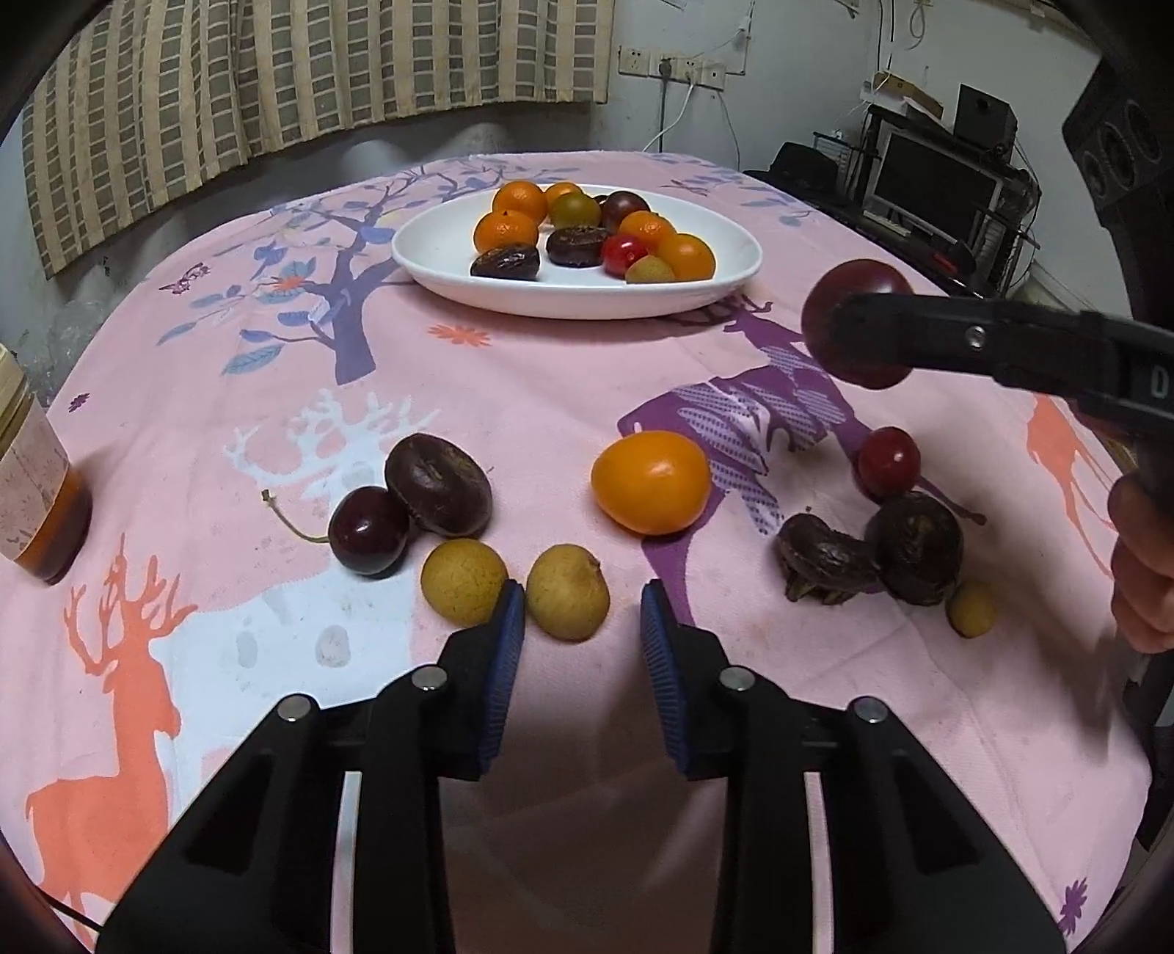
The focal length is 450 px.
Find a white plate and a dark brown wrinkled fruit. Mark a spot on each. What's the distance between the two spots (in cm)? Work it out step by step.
White plate: pixel (434, 246), depth ≈ 28.3 cm
Dark brown wrinkled fruit: pixel (442, 485), depth ≈ 13.1 cm
Difference across the image ≈ 18.4 cm
Depth difference = 28.3 - 13.1 = 15.2 cm
Straight-line distance = sqrt(difference across the image^2 + depth difference^2) = sqrt(18.4^2 + 15.2^2) = 23.9 cm
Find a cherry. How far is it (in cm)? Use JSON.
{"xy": [886, 461], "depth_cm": 15.6}
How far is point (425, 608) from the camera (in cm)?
13.2
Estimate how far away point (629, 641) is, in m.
0.128
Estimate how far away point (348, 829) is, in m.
0.084
